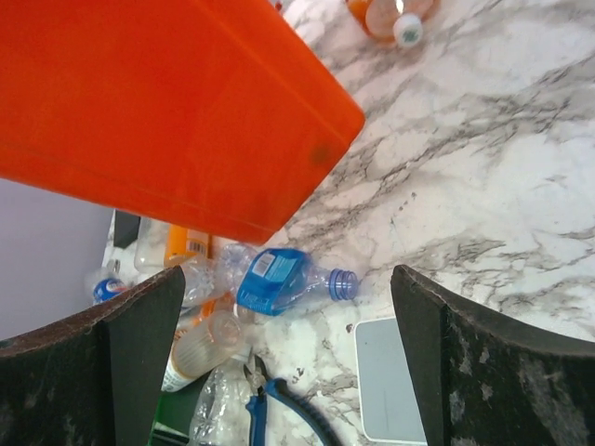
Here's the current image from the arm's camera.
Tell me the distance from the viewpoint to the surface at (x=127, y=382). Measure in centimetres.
10.1 centimetres.

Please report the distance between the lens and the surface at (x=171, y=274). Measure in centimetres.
13.8 centimetres.

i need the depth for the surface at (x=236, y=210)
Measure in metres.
0.429 metres.

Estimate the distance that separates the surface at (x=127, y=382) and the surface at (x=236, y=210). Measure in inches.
13.2 inches.

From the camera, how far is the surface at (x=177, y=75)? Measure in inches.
11.6 inches.

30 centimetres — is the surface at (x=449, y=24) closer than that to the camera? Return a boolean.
False

